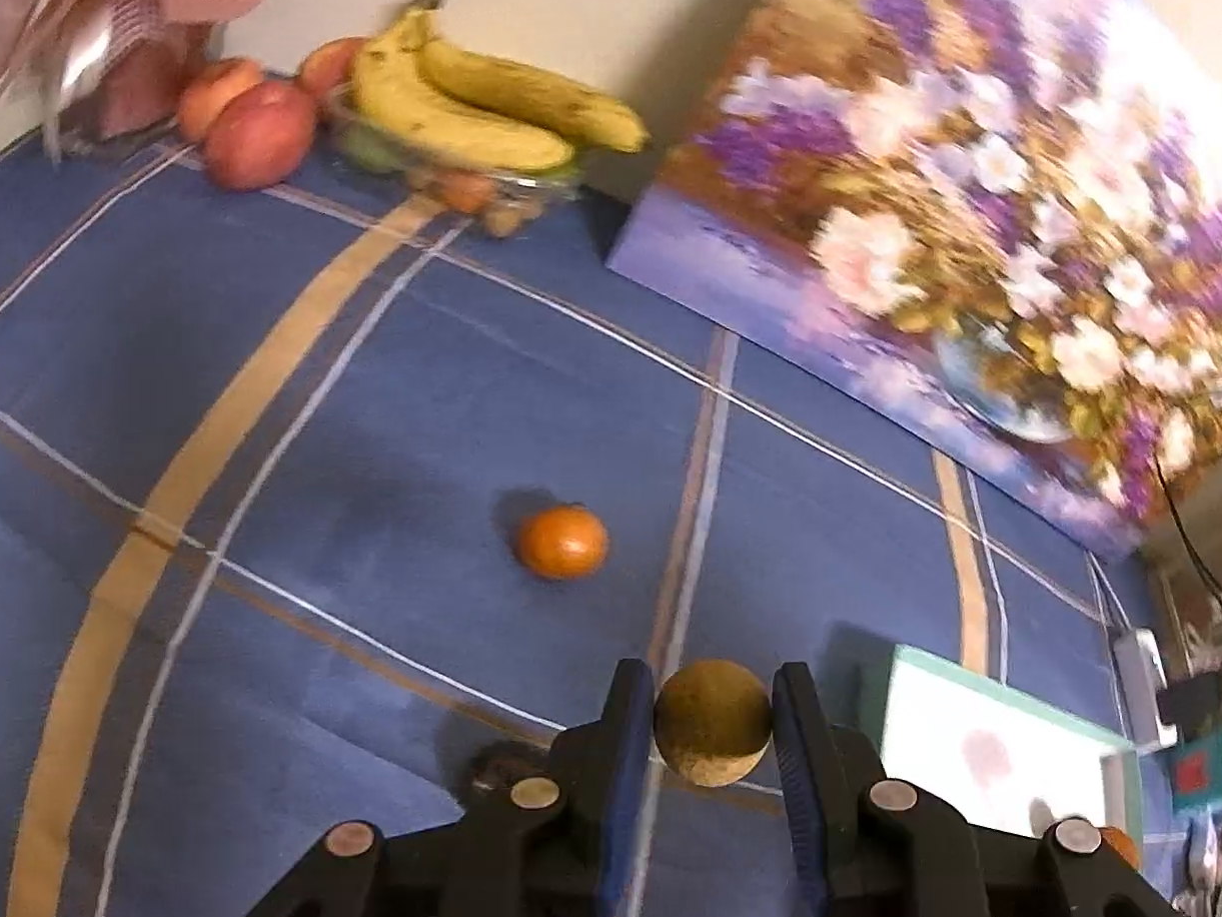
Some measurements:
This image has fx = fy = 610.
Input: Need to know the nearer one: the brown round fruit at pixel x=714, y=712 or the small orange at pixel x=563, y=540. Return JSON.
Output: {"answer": "brown round fruit"}
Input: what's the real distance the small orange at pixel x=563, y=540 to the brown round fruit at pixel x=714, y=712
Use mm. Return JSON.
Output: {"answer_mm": 145}
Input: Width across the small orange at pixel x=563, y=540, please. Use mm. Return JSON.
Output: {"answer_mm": 38}
